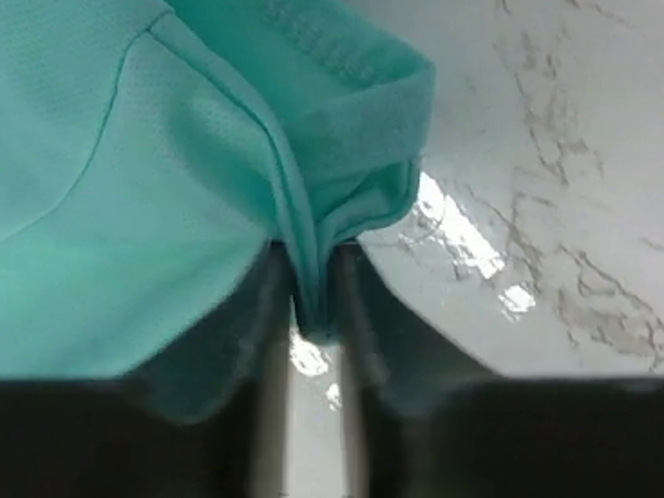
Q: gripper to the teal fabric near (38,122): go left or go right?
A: To center on the teal fabric near (38,122), the arm must translate left.
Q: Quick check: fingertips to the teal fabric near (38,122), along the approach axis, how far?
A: Along the gripper's pointing direction, the teal fabric near (38,122) lies ahead of the fingertips by 1.6 in.
